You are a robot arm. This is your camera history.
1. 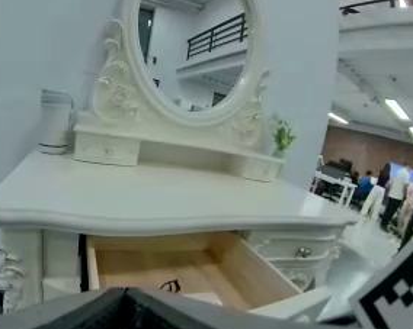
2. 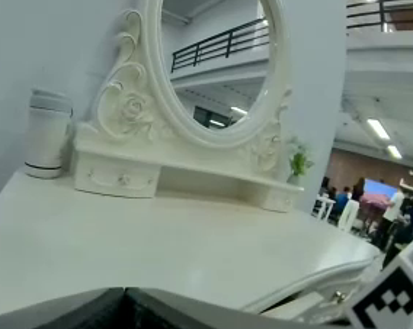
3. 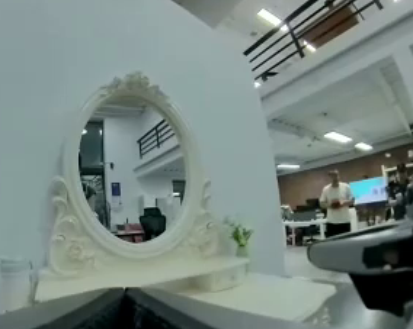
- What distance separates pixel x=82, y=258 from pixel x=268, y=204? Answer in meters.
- 0.999 m
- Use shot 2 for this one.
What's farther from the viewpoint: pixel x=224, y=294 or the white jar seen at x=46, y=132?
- the white jar seen at x=46, y=132
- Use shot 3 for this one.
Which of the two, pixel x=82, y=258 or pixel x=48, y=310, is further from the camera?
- pixel x=82, y=258
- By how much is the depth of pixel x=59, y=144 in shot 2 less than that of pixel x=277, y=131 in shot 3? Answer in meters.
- 4.105 m
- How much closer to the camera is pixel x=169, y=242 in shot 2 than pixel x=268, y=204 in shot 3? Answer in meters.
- 0.964 m
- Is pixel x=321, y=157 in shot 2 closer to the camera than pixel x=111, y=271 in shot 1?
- nope
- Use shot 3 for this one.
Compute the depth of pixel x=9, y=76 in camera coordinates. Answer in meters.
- 0.543 m
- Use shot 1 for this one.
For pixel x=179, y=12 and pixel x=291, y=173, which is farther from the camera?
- pixel x=291, y=173
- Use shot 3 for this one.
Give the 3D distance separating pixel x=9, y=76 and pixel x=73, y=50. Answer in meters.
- 0.292 m
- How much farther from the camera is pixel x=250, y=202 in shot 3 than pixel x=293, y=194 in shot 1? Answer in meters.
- 0.414 m
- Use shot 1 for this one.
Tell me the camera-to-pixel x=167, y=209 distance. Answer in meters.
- 0.357 m
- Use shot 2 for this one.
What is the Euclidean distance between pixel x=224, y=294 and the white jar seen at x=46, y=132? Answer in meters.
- 0.409 m
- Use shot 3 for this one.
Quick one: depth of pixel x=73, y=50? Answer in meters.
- 0.732 m
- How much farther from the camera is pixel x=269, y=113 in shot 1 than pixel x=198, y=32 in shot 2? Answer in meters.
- 0.324 m
